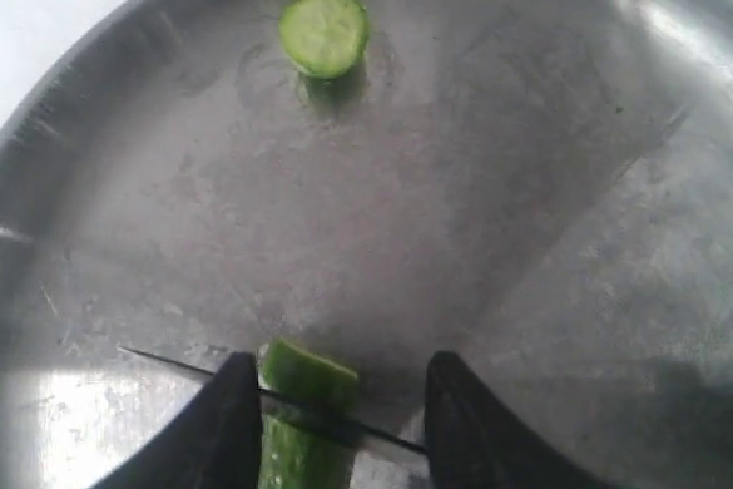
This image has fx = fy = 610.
<question>Looking at the image, is the knife @ (405, 459) situated on the gripper's left or right? Tell me briefly.</question>
<answer>Hmm, right.</answer>
<question>From the wrist cam's point of view, where is the freshly cut slice @ (325, 29) relative to the gripper's aim, horizontally and vertically? Tell me briefly.</question>
<answer>4 mm left and 65 mm up, roughly.</answer>
<question>In the wrist-mounted camera's picture, how far above or below the tool's aim does the knife @ (405, 459) appear? Tell me briefly.</question>
<answer>Looks like 35 mm down.</answer>
<question>Tell me how far into the scene the knife @ (405, 459) sits, measured from the camera. Tell me briefly.</question>
<answer>About 154 mm.</answer>
